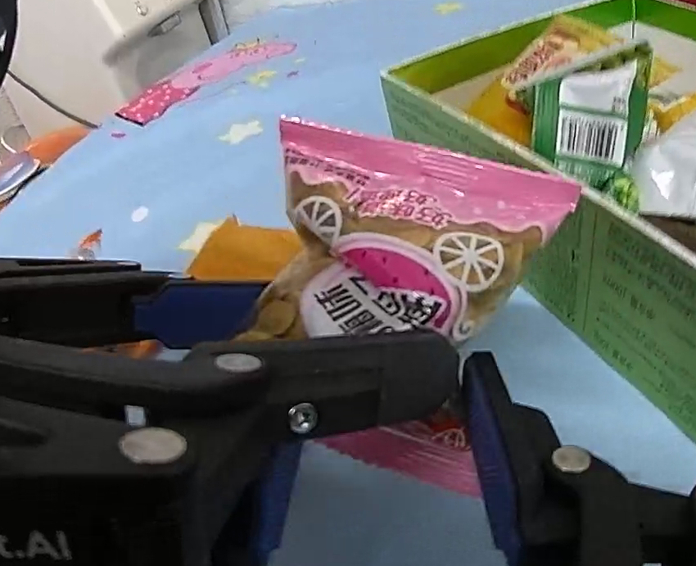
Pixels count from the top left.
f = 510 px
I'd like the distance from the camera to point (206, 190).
13.0 inches
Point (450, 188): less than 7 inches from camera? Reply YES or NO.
YES
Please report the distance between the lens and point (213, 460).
2.3 inches
